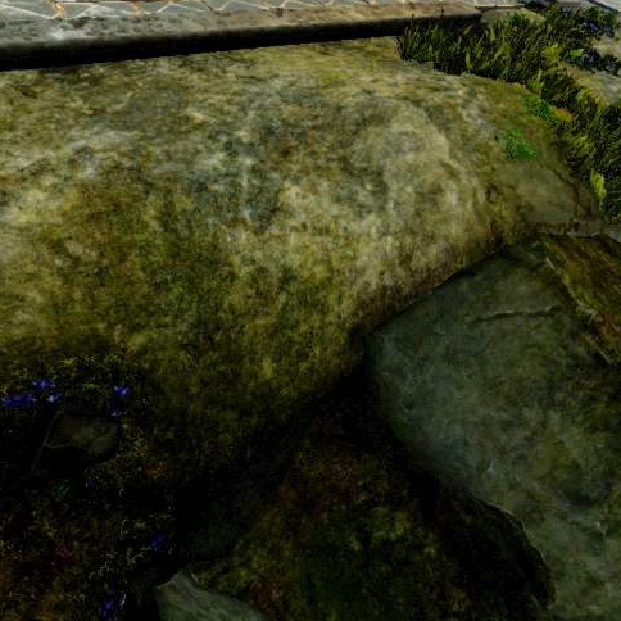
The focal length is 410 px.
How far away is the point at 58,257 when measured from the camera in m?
3.70

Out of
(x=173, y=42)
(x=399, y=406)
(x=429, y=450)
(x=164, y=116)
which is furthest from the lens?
(x=173, y=42)

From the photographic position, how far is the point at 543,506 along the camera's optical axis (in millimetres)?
3065

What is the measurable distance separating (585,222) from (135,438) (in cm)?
547

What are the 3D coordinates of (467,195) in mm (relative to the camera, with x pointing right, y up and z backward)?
(1754, 1266, -4670)

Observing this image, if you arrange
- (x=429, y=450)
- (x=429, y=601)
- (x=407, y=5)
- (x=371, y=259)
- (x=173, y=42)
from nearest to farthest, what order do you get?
(x=429, y=601)
(x=429, y=450)
(x=371, y=259)
(x=173, y=42)
(x=407, y=5)

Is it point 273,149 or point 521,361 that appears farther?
point 273,149

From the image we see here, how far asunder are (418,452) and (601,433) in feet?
4.95

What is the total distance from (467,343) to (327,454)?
5.50 ft

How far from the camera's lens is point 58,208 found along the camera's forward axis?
3.89m

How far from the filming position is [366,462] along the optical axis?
12.8 feet

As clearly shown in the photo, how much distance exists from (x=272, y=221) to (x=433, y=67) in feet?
12.7

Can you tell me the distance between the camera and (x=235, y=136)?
4775 mm

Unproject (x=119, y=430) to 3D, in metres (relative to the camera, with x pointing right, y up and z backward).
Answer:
(-1.63, -1.03, -3.44)

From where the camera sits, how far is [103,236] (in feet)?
12.7

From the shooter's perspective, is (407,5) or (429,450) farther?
(407,5)

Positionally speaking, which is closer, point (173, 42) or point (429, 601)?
point (429, 601)

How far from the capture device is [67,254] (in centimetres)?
374

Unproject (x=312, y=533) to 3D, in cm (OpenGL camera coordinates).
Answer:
(2, -189, -337)

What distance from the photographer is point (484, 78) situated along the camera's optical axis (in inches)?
243

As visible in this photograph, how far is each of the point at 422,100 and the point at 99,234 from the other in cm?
403

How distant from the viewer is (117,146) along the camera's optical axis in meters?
4.44

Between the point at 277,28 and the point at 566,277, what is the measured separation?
5767mm
